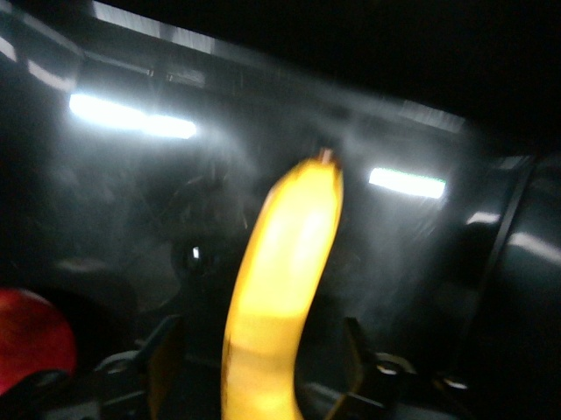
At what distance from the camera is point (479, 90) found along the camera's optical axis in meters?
0.152

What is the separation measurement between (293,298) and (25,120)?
164mm

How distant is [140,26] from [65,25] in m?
0.038

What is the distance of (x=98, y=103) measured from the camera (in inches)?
6.75

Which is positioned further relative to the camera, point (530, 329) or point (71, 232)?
point (71, 232)

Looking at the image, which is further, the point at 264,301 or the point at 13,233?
the point at 13,233

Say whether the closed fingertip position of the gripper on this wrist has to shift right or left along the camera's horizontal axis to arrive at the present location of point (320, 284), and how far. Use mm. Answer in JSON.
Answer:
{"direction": "right", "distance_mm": 30}

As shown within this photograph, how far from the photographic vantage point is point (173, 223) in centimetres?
17.6

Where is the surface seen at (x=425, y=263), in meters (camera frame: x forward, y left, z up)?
(0.174, -0.073, -0.026)

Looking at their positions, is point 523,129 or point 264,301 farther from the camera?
point 523,129

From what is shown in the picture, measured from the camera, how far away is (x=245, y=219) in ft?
0.575

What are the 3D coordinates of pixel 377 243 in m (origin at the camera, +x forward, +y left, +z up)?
(0.174, -0.048, -0.015)

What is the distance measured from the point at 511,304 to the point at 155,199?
18.1 cm

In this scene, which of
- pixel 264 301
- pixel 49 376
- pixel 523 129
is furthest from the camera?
pixel 523 129

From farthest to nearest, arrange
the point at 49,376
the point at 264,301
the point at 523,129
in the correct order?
1. the point at 523,129
2. the point at 264,301
3. the point at 49,376

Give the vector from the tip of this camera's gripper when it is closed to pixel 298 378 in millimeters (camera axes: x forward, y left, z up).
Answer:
(18, -18, -27)

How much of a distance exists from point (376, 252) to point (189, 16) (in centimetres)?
14.5

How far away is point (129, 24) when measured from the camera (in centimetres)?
16.7

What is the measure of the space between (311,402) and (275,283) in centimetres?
9.2

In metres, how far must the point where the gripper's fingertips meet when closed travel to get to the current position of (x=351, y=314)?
0.049

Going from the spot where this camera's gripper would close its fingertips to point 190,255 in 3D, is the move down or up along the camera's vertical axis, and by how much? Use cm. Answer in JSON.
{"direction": "up", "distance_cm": 4.1}

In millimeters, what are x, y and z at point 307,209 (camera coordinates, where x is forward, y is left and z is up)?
(131, -9, 2)

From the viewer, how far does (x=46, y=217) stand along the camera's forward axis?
0.583ft

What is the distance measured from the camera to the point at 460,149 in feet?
0.551

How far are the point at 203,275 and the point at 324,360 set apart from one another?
0.078m

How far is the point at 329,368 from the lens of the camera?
0.592 feet

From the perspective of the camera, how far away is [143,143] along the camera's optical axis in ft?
0.566
